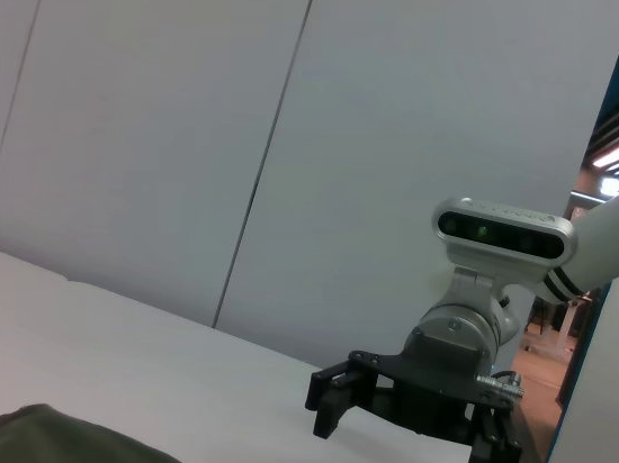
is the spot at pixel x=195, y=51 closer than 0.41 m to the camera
No
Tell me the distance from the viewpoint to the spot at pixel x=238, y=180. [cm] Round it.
Around 92 cm
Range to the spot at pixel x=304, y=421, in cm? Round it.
Around 65 cm
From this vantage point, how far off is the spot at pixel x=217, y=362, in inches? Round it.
Around 30 in
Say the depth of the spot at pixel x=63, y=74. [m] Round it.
Around 0.97 m
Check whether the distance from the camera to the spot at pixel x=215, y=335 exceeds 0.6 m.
Yes
